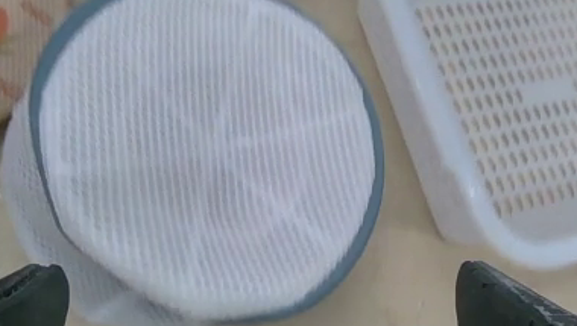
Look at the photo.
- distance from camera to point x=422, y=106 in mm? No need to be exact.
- 350mm
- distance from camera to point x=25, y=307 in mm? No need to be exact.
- 125mm
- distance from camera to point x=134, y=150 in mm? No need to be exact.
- 279mm
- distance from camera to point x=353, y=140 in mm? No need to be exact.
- 314mm
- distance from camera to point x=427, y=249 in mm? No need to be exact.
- 434mm
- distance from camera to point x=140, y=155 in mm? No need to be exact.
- 280mm
